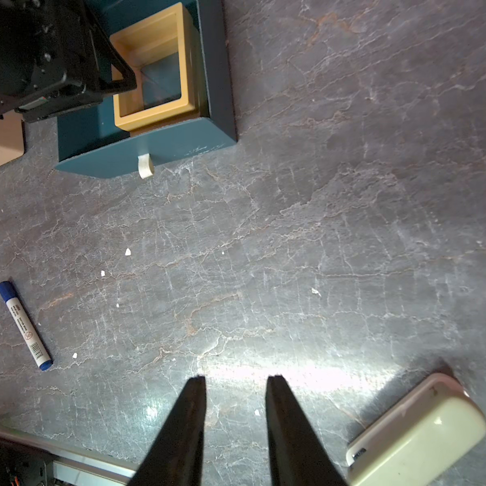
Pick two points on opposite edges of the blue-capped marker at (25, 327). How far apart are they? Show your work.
True span ≈ 14.4 cm
Opposite edges: (2, 282), (47, 368)
Span in pixels = √((47 - 2)² + (368 - 282)²) = 97 px
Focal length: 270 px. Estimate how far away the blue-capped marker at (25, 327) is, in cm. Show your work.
Distance from the camera = focal length · true span / span in pixels = 270 · 14.4 / 97 = 40.1 cm
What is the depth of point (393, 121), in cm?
22.2
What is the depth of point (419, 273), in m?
0.214
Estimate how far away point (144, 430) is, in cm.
31.7
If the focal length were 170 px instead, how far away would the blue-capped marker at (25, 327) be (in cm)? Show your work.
Distance from the camera = focal length · true span / span in pixels = 170 · 14.4 / 97 = 25.2 cm
